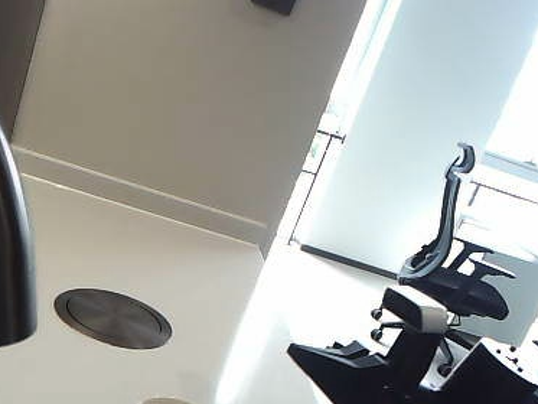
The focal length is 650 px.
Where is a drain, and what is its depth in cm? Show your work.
Pixel: (111, 318)
Edges: (55, 299), (169, 337)
Apparent size = √((169 − 55)² + (337 − 299)²) = 120 px
Real size ≈ 16.3 cm
Depth = focal length × real size ÷ apparent size = 650 × 16.3 ÷ 120 = 88.3 cm
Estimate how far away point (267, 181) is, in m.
1.386
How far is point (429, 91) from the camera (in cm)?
352.7
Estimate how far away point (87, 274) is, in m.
0.997
